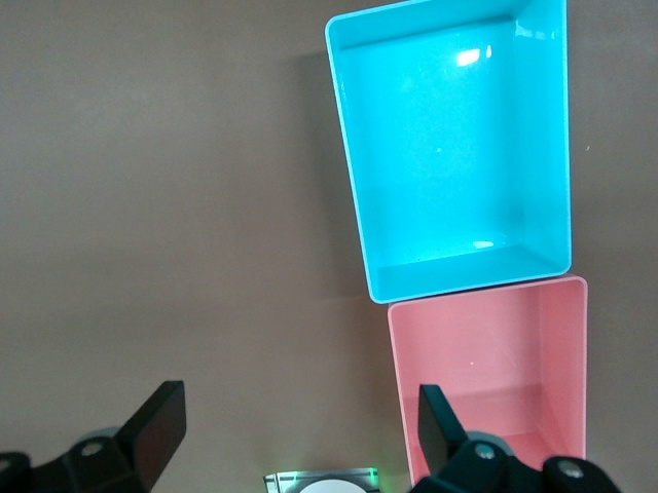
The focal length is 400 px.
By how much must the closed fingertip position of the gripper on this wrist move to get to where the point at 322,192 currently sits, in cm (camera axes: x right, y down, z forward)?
(-0.2, -13.6, 38.6)

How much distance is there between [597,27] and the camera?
485 mm

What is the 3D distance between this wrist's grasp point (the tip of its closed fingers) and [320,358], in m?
0.47

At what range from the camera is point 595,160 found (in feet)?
1.73

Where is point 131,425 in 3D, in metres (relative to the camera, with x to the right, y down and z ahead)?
(-0.060, 0.053, 0.118)

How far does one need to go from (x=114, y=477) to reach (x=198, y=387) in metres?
0.59

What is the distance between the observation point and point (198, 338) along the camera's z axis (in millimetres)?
615

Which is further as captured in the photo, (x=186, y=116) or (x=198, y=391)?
(x=198, y=391)

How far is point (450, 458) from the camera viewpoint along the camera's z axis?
0.11 m

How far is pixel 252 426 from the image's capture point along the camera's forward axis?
65.7cm

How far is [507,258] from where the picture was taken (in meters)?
0.53

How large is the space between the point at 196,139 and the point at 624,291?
64.5 cm

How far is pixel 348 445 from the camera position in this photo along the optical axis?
2.170 ft

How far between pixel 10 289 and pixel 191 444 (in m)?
0.38

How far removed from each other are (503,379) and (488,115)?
39.8 cm

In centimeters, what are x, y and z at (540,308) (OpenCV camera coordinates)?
(30.9, 9.0, 58.6)

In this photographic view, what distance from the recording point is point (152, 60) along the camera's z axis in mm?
510

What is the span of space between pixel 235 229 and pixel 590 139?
0.49 m

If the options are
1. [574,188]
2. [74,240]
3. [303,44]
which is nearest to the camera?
[303,44]

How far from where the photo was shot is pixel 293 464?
675 millimetres

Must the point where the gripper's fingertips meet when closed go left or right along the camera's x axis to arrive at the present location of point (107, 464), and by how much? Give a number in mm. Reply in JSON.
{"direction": "left", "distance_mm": 46}

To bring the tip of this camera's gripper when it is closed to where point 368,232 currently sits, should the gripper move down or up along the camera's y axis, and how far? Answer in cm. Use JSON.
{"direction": "up", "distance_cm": 8.1}

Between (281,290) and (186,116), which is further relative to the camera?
(281,290)

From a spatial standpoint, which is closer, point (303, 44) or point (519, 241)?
point (303, 44)

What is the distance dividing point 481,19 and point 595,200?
286mm

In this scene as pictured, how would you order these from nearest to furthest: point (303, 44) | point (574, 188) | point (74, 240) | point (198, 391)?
point (303, 44) → point (574, 188) → point (74, 240) → point (198, 391)

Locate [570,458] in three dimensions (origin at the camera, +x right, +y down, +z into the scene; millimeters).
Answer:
(60, 53, 99)
